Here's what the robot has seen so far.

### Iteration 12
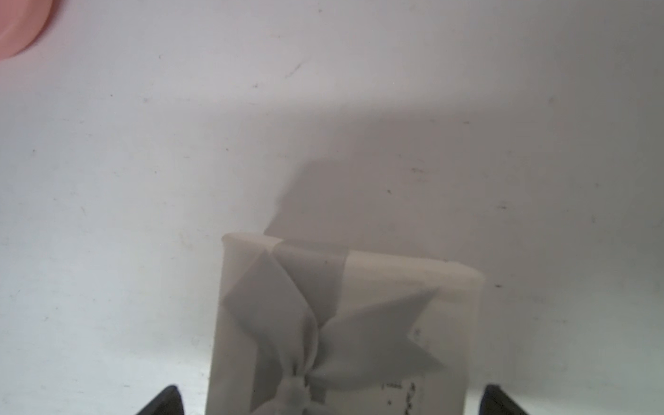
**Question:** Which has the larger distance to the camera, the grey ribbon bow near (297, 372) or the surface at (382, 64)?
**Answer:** surface at (382, 64)


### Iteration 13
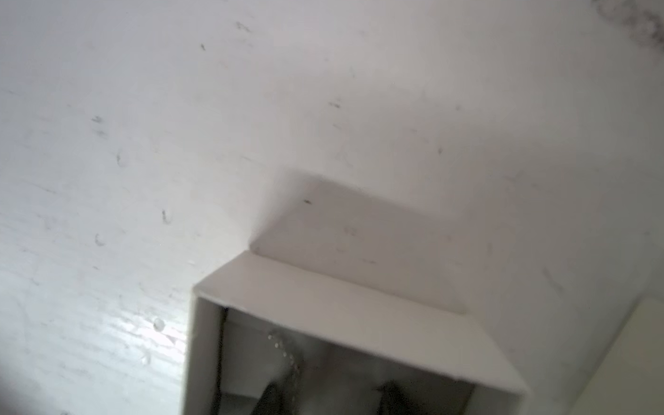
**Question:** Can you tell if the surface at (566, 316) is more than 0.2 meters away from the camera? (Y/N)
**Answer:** N

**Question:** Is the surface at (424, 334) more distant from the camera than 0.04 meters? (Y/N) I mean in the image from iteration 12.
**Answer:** Y

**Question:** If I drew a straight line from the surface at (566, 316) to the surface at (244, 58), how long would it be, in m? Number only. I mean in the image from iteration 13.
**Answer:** 0.117


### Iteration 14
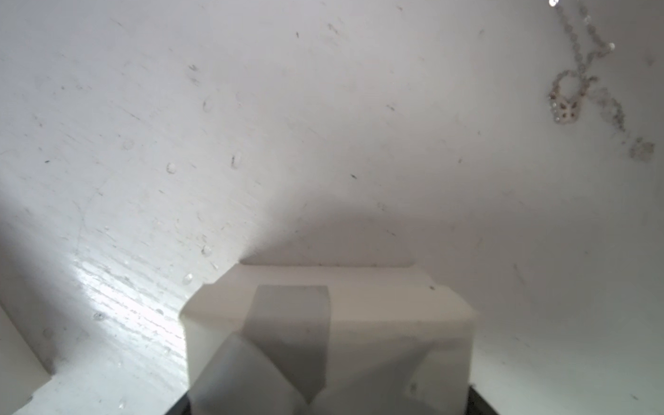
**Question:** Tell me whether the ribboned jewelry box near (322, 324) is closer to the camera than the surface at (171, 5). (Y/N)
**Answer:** Y


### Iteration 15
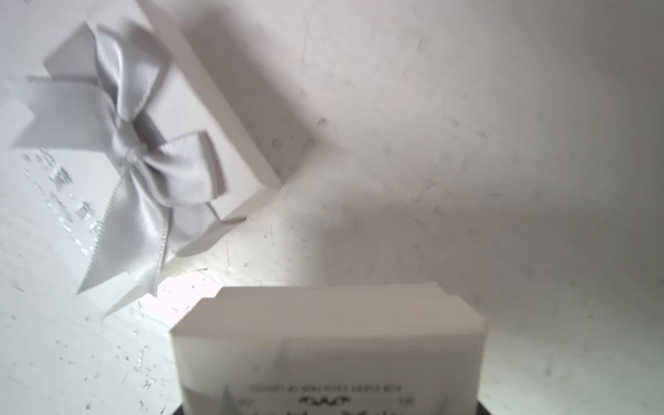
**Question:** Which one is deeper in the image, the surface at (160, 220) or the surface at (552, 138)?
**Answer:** surface at (552, 138)

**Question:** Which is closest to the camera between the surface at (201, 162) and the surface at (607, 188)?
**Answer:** surface at (201, 162)

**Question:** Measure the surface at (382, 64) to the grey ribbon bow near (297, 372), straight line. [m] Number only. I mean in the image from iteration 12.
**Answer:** 0.104

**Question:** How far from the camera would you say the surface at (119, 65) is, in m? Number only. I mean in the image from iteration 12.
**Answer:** 0.131

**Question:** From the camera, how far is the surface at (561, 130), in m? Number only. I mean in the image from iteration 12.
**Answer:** 0.118

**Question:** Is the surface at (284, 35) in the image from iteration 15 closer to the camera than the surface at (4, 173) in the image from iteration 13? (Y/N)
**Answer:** N

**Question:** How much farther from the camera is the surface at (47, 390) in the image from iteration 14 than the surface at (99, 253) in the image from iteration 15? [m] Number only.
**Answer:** 0.023

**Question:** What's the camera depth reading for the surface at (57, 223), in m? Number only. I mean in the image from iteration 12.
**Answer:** 0.129

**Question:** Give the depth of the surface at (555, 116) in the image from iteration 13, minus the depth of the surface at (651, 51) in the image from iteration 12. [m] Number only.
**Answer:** -0.029

